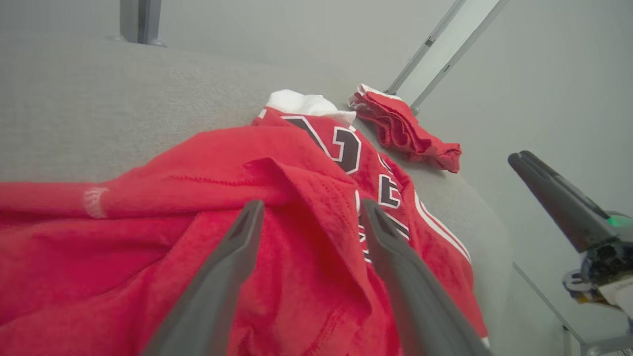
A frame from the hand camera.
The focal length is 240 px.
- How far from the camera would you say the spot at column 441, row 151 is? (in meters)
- 0.343 m.
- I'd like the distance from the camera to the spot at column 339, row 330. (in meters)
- 0.120 m.
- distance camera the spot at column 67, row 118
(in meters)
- 0.152 m.
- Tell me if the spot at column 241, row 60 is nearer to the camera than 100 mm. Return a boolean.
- False
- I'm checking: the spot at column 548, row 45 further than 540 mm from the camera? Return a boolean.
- True
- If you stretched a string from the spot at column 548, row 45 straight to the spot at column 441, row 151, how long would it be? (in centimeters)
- 82.9 cm.
